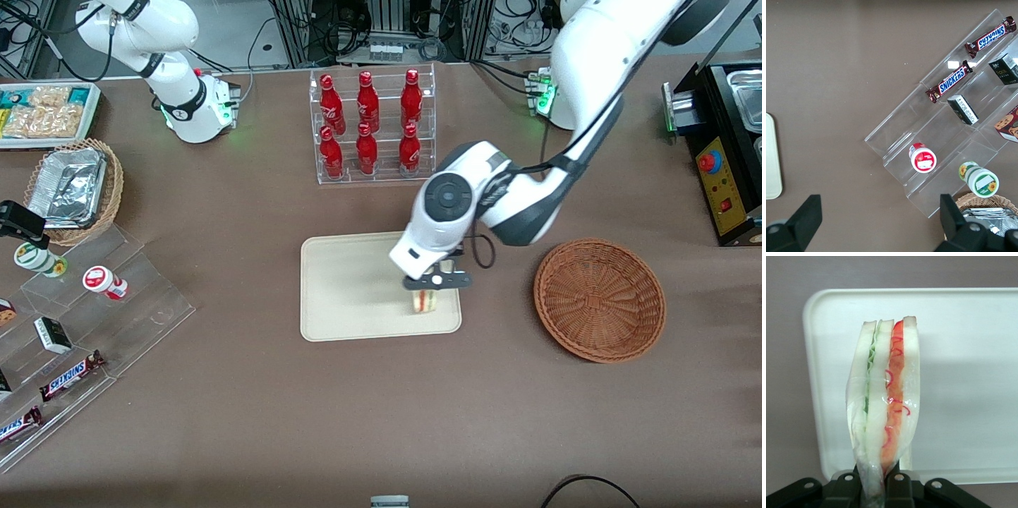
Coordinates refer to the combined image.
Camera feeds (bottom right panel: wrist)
The depth of the tray near (988, 390) is 29.5 centimetres.
The surface at (878, 365) lies at roughly 15.9 centimetres from the camera.
The sandwich near (884, 403) is at a depth of 14.2 centimetres.
